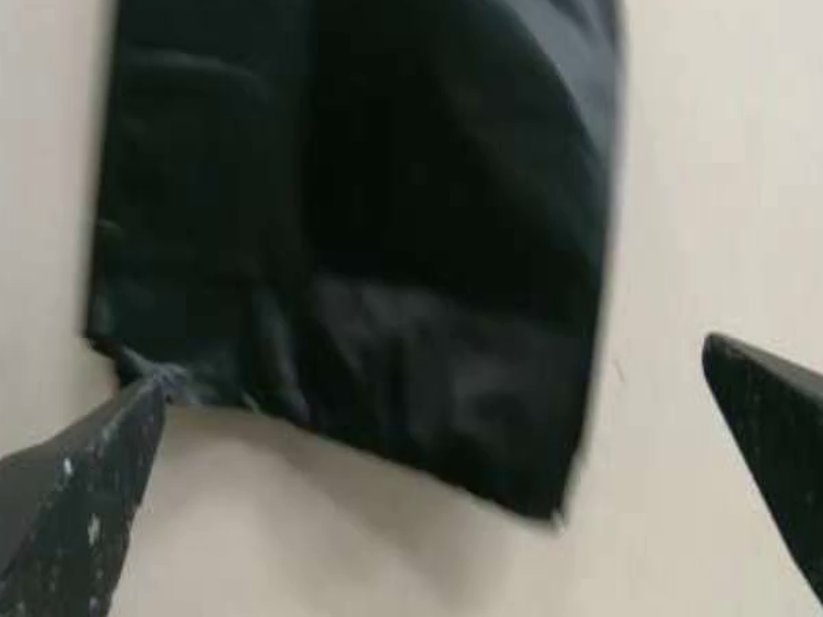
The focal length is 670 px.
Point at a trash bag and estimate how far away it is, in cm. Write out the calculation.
Location: (349, 245)
Endpoints: (105, 125), (612, 172)
Apparent span = √((612 − 105)² + (172 − 125)²) = 509 px
Actual span ≈ 29.1 cm
Depth = focal length × actual span / apparent span = 670 × 29.1 / 509 = 38.3 cm
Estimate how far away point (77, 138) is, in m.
0.477
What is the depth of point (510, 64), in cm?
34.4
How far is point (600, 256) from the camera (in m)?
0.329
